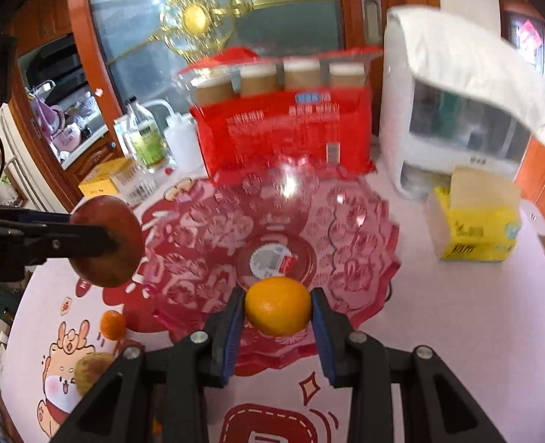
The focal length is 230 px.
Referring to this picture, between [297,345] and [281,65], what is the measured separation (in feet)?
1.13

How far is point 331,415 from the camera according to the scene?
0.492ft

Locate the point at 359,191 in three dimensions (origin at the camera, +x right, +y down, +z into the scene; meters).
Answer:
(0.105, -0.037, 0.264)

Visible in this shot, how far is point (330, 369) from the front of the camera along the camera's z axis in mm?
67

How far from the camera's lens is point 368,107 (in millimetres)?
295

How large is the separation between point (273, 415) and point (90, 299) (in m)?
0.33

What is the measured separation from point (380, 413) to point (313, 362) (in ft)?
0.58

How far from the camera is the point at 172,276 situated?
0.23 metres

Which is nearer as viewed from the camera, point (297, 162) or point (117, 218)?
point (117, 218)

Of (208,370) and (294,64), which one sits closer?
(208,370)

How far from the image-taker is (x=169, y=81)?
440mm

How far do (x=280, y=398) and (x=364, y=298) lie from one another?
4.94 inches

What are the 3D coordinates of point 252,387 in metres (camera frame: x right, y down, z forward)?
(-0.021, 0.162, 0.181)

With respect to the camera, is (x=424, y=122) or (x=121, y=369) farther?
(x=424, y=122)

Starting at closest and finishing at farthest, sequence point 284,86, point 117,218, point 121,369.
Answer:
point 121,369 → point 117,218 → point 284,86

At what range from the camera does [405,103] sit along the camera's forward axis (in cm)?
22.3

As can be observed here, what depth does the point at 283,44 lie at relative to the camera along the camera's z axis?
0.36 metres

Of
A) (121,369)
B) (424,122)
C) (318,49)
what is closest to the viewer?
(121,369)

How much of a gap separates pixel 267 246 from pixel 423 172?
9.97 inches

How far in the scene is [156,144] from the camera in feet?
1.55

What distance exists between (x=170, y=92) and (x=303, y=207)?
449 millimetres

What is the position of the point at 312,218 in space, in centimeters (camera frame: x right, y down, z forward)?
(5.4, -0.4, 30.4)

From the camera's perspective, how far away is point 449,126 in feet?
0.70
